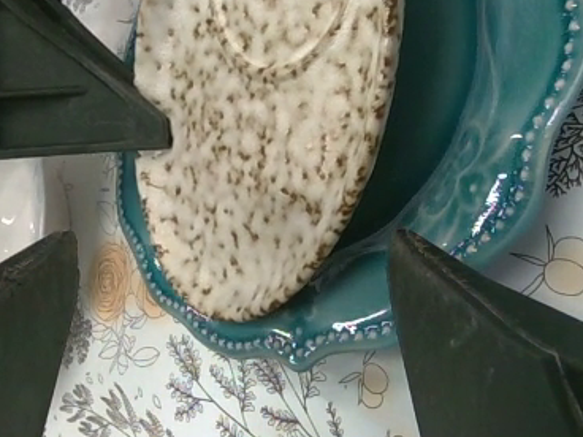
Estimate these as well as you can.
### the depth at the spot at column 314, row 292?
Along the camera's viewing axis, the spot at column 314, row 292 is 0.190 m out.

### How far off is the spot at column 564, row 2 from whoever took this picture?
The picture puts the spot at column 564, row 2 at a depth of 0.145 m.

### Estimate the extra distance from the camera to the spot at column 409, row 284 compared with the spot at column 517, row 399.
Depth-wise, the spot at column 409, row 284 exceeds the spot at column 517, row 399 by 0.049 m.

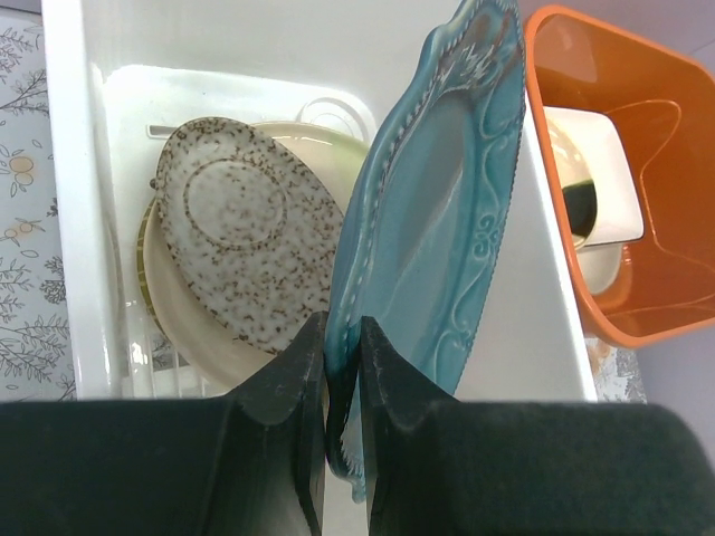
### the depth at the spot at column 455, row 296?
Along the camera's viewing axis, the spot at column 455, row 296 is 0.185 m out.

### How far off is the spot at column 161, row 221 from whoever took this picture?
The picture puts the spot at column 161, row 221 at a depth of 0.260 m.

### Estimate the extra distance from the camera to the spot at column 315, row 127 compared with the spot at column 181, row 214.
Depth-wise, the spot at column 315, row 127 exceeds the spot at column 181, row 214 by 0.057 m.

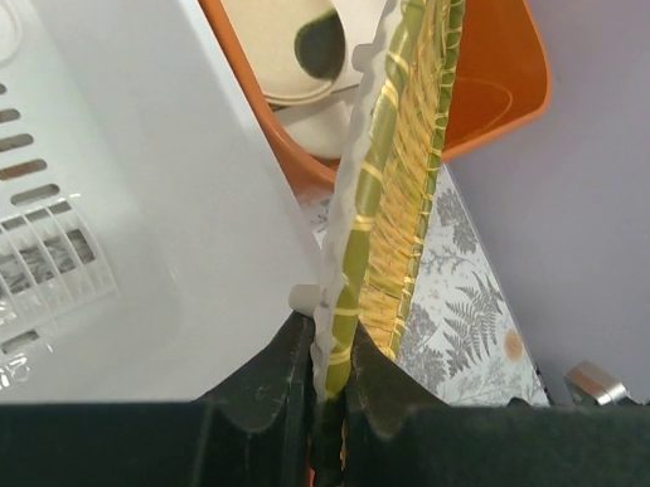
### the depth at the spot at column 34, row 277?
Along the camera's viewing axis, the spot at column 34, row 277 is 0.315 m out.

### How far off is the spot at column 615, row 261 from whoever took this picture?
The picture puts the spot at column 615, row 261 at a depth of 0.585 m.

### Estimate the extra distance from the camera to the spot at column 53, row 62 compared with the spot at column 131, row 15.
Depth-wise, the spot at column 53, row 62 exceeds the spot at column 131, row 15 by 0.064 m.

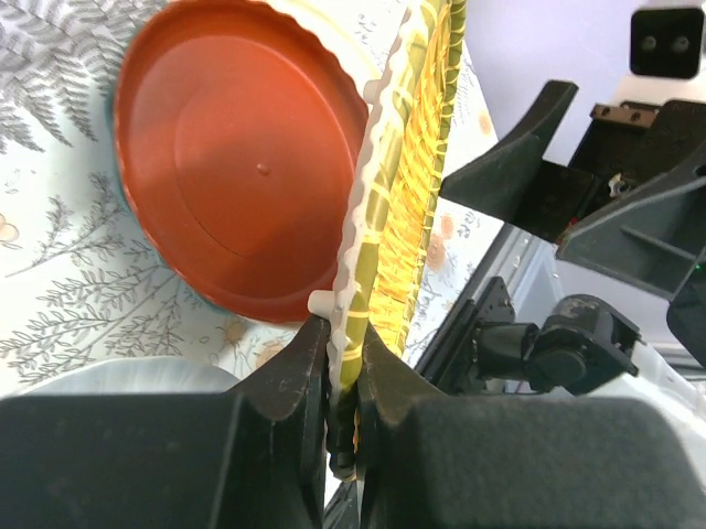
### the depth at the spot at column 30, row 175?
Along the camera's viewing axis, the spot at column 30, row 175 is 0.199 m out.

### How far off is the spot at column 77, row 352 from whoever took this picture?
The picture puts the spot at column 77, row 352 at a depth of 0.207 m.

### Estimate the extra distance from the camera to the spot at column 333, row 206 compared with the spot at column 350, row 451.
Depth-wise, the spot at column 333, row 206 exceeds the spot at column 350, row 451 by 0.168 m.

